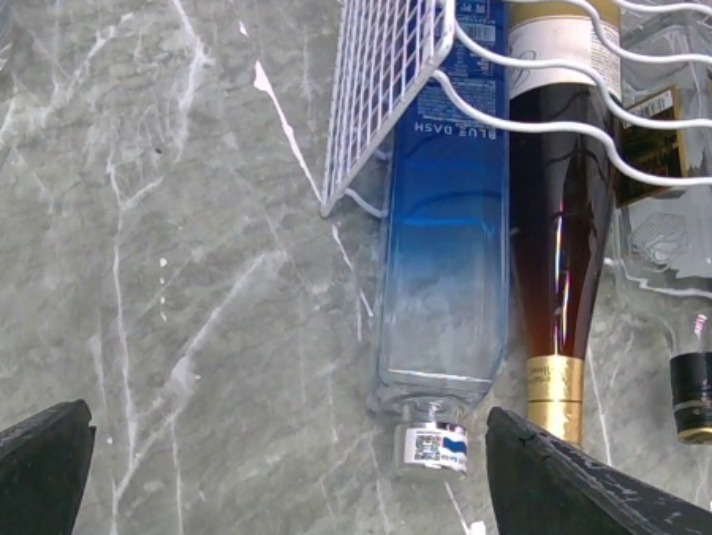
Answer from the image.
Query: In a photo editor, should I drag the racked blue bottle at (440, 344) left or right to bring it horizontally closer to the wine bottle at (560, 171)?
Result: right
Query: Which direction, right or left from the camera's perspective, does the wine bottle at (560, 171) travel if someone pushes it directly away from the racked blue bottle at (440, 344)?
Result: right
